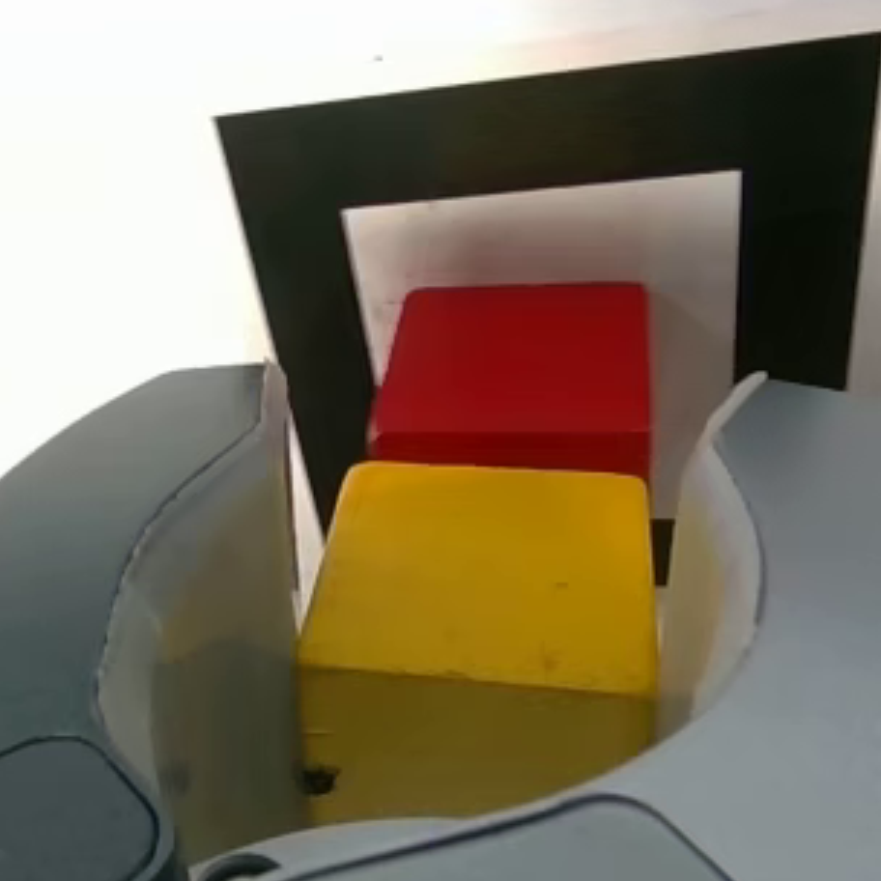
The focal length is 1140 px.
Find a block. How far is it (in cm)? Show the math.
Pixel: (505, 375)
Endpoints: (389, 363), (649, 383)
Size in the image = √((649 - 389)² + (383 - 363)²) = 261 px
Actual size ≈ 3.9 cm
Depth = focal length × actual size / size in the image = 1140 × 3.9 / 261 = 17.0 cm
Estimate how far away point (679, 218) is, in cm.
17.6
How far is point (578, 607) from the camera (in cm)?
12.6
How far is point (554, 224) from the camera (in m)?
0.18
